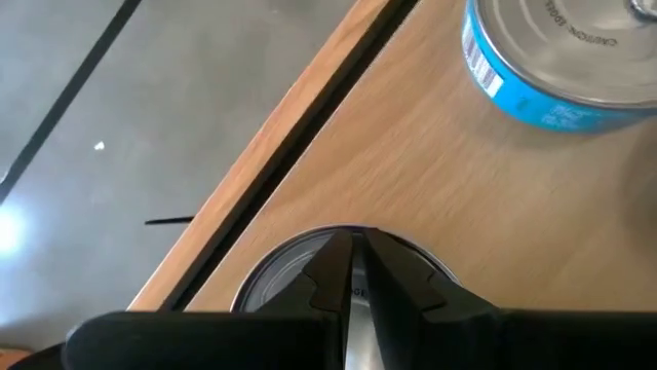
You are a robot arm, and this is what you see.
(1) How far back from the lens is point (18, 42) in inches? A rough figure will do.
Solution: 48 inches
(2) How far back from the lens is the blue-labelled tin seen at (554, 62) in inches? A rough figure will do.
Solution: 4 inches
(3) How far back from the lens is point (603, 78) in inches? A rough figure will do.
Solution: 4 inches
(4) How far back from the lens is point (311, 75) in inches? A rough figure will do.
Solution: 6 inches
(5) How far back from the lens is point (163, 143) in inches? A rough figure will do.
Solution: 40 inches
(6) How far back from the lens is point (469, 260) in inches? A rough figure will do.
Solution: 5 inches
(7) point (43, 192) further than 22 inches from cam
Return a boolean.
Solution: true
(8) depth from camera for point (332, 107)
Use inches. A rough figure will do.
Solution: 6 inches
